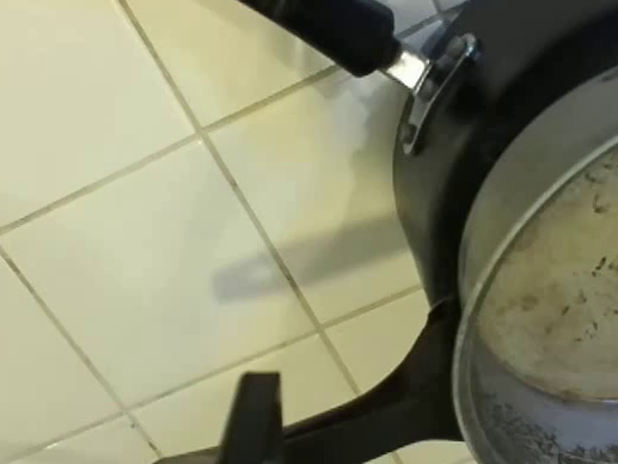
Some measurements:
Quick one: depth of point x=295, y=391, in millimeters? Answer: around 445 mm
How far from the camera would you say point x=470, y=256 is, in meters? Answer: around 0.260 m
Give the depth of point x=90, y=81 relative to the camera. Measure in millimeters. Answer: around 374 mm
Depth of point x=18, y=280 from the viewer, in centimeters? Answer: around 41.9 cm
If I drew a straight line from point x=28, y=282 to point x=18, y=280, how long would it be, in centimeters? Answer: around 0.4 cm
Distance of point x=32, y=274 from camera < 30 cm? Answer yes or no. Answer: no
